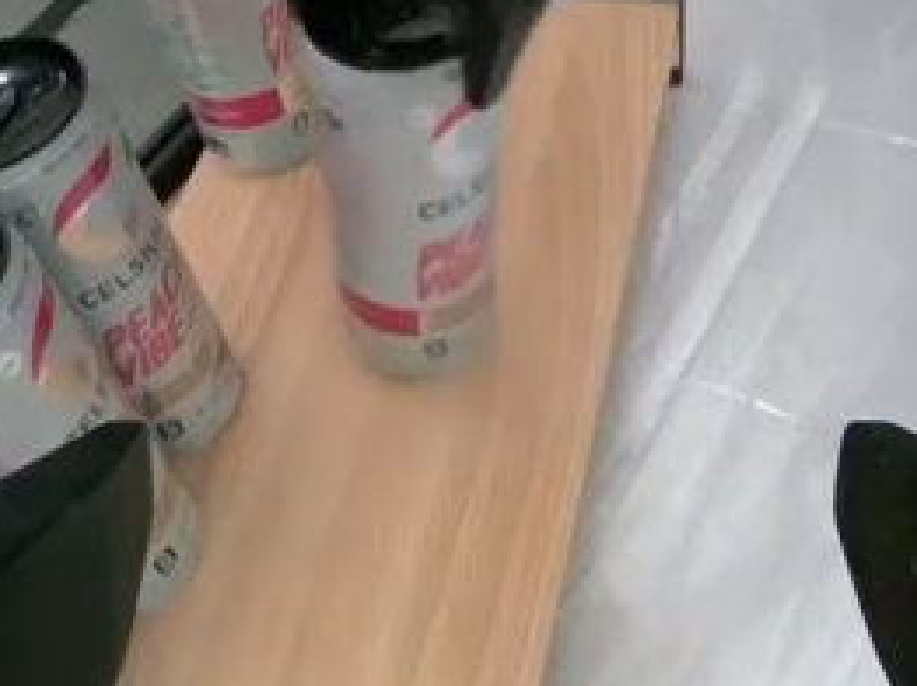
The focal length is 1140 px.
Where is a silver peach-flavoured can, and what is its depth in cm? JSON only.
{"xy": [407, 159], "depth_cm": 32.0}
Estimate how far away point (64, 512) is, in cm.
8.5
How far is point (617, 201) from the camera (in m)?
0.45
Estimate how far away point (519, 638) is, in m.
0.35
